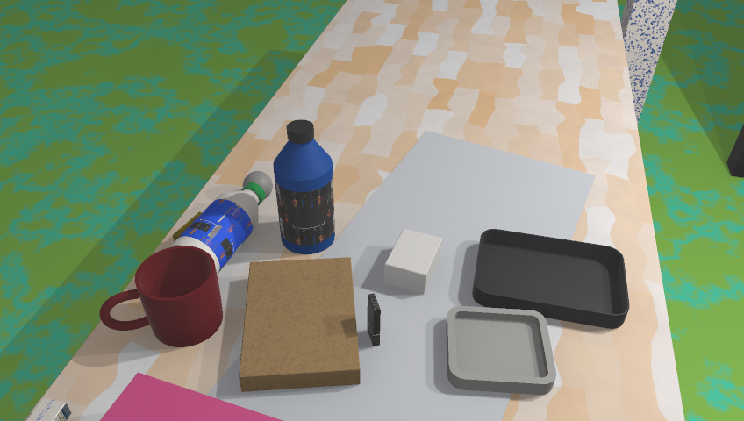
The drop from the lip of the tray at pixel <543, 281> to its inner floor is 2.0 cm.
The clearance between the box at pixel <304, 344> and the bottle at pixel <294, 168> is 3.6 cm.
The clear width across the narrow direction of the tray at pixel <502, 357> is 8.0 cm.
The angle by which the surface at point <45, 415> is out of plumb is 90 deg.
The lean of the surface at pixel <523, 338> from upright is 90 deg.
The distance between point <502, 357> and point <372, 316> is 13.9 cm.
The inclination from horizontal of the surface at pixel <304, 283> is 0 deg.
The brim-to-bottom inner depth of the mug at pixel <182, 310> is 6.5 cm.
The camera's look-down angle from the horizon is 39 deg.
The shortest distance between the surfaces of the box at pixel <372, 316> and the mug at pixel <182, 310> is 15.6 cm.
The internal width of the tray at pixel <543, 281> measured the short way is 10.9 cm.
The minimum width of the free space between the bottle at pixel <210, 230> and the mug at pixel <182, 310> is 0.8 cm.
